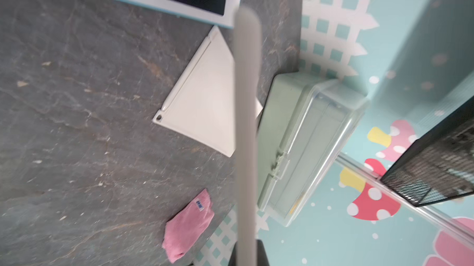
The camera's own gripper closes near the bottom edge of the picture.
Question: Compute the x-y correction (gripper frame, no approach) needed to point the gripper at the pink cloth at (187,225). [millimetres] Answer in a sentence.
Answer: Aligning the claw with the pink cloth at (187,225) in the gripper's frame takes 146 mm to the left and 257 mm down.

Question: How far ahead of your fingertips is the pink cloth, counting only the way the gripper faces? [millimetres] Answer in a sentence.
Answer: Moving straight along its axis, the tool tip reaches the level of the pink cloth after 250 mm.

